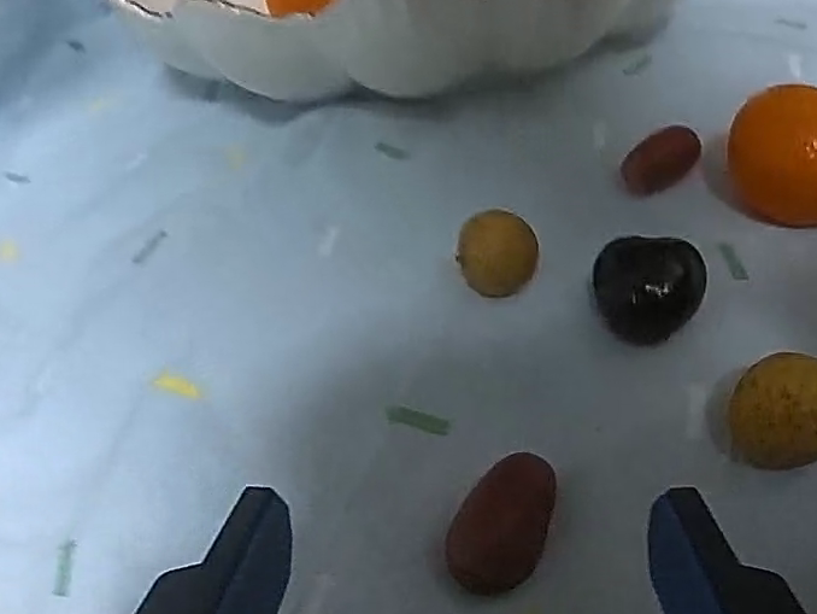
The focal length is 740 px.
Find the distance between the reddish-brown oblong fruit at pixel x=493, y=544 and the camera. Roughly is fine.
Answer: About 6 inches.
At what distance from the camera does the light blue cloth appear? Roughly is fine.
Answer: About 8 inches.
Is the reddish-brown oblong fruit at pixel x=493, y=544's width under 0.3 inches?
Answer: No.
